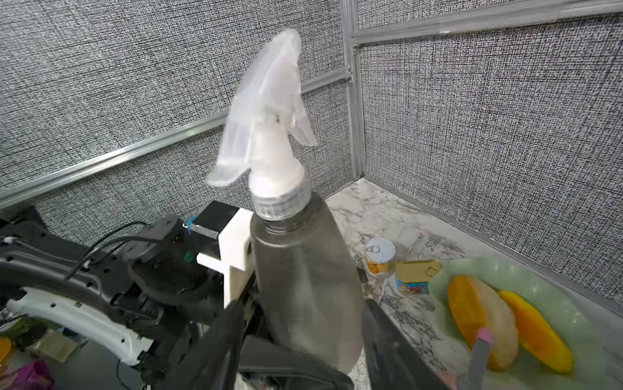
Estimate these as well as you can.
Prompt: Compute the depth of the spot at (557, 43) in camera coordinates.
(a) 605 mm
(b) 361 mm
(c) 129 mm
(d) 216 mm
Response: (b) 361 mm

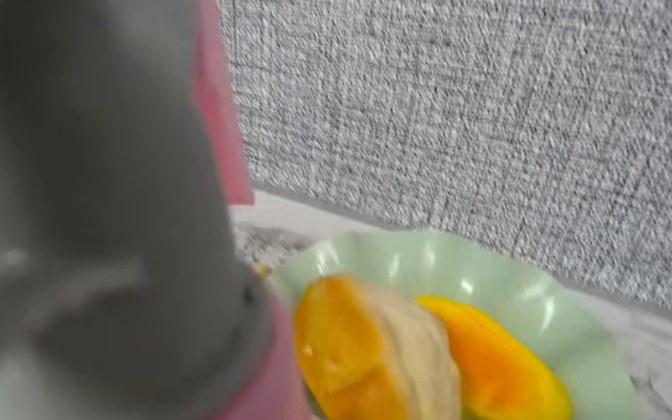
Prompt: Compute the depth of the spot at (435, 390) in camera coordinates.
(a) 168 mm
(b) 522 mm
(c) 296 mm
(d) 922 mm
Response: (c) 296 mm

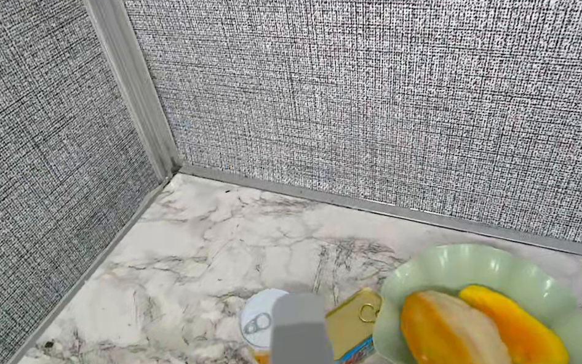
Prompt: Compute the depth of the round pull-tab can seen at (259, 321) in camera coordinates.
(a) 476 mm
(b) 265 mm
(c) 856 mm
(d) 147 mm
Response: (a) 476 mm

